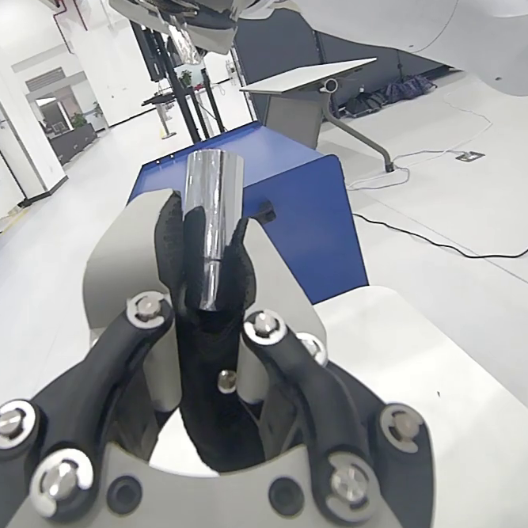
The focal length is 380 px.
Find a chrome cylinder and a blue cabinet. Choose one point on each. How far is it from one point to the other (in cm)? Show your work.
Chrome cylinder: pixel (211, 223), depth ≈ 12.0 cm
Blue cabinet: pixel (280, 201), depth ≈ 64.1 cm
Offset across the image ≈ 12.7 cm
Depth offset = 64.1 − 12.0 = 52.1 cm
Total distance = √(offset across the image² + depth offset²) = √(12.7² + 52.1²) = 53.6 cm
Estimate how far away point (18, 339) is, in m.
2.247
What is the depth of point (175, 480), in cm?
6.1
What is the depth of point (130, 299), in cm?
10.0
